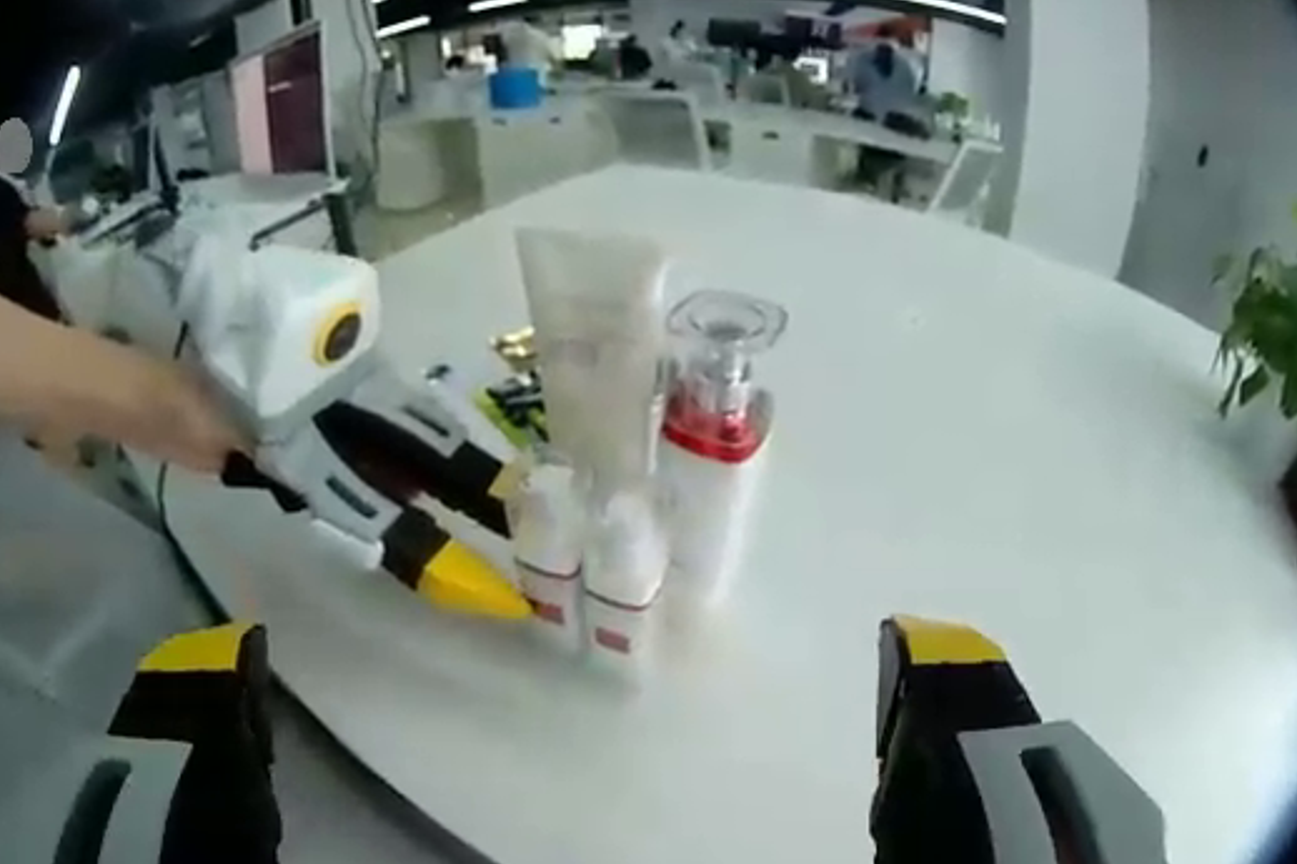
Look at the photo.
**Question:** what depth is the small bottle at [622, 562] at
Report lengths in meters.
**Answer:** 0.175 m.

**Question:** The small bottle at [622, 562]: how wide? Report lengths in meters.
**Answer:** 0.028 m.

